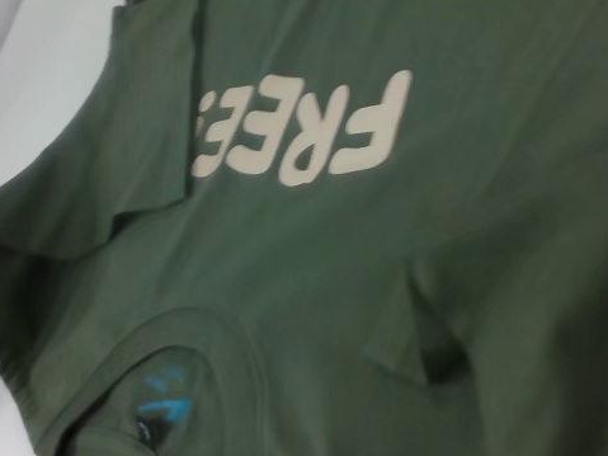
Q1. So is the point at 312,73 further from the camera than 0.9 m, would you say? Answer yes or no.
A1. no

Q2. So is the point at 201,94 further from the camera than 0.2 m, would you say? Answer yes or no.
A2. yes

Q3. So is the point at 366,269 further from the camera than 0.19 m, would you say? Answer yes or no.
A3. yes

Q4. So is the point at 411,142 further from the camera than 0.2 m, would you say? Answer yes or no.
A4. yes

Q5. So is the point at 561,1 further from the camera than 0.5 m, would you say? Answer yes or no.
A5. no

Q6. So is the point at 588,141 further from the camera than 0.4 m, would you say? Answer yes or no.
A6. no

